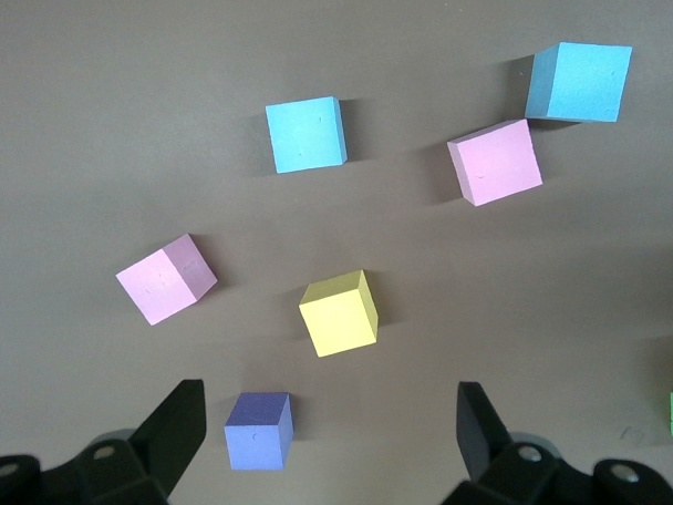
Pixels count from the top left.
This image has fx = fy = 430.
1. If the photo were rotated a quarter turn counterclockwise, would the light blue block at (577, 78) end up nearer the bottom or top?
top
2. Numbering them 1 and 2 from the left in this photo, which gets number 1, the pink block at (166, 282) or the light blue block at (577, 78)?
the pink block
3. To push the pink block at (166, 282) closer to the yellow cube at (338, 310), which way in the camera image should the gripper shove it, left or right?
right
